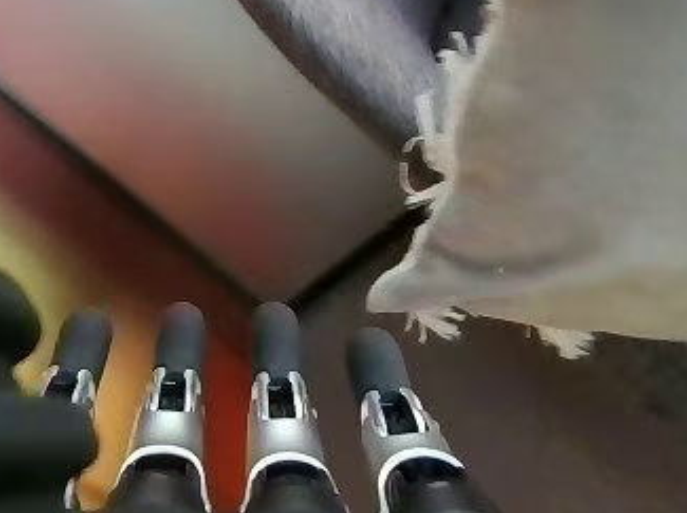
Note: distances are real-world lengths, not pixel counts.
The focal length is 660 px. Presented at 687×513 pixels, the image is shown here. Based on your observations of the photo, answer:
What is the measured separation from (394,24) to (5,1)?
0.69 m

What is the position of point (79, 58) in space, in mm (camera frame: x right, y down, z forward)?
(-461, -350, 1070)

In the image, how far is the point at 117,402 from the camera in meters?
0.89

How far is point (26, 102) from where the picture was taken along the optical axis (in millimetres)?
1089

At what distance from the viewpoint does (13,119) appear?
1.06m

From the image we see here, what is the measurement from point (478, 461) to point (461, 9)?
1.904 feet

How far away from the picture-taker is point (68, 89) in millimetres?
1095

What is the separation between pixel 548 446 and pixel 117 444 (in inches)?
20.77

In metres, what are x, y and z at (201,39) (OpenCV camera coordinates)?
(-0.245, -0.383, 1.100)

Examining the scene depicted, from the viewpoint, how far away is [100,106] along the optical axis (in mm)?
1123

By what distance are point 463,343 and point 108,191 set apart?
0.68 meters

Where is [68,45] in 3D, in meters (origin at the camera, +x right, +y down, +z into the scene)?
(-0.475, -0.369, 1.055)

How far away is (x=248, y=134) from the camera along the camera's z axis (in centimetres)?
121.1

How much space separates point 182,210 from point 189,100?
228 mm

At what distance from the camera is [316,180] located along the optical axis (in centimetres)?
128.7

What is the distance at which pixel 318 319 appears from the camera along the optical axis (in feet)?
4.52

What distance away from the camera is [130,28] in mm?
1064
